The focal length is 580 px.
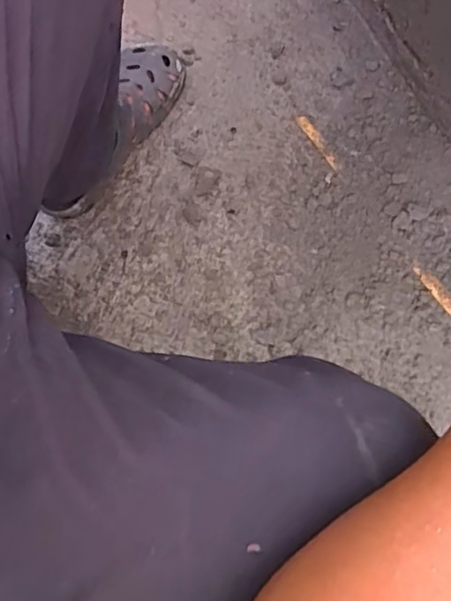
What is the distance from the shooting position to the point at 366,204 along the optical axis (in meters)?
0.77

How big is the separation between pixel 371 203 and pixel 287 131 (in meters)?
0.16

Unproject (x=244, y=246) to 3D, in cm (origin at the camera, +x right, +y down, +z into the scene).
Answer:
(2.7, -7.7, 78.3)

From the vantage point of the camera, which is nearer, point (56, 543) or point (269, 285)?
point (56, 543)

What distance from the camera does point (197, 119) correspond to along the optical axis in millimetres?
808

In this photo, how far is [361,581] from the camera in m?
0.18

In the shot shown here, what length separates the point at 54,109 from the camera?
426mm

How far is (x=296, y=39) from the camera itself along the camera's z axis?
2.684 feet

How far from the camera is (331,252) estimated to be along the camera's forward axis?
0.77 metres

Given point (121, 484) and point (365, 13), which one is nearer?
point (121, 484)

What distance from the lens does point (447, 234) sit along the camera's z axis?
29.38 inches

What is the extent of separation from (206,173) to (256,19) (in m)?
0.27

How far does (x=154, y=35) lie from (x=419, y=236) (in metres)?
0.49

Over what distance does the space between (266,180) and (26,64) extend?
18.15 inches

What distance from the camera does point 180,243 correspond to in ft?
2.59

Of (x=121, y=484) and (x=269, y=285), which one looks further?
(x=269, y=285)

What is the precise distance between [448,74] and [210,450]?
2.019 ft

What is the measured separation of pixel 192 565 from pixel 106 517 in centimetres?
4.1

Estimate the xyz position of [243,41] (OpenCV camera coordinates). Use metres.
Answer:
(0.027, -0.393, 0.820)

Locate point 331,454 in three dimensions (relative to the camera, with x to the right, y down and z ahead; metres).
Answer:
(0.041, 0.057, 0.237)

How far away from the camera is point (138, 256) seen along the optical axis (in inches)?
31.18
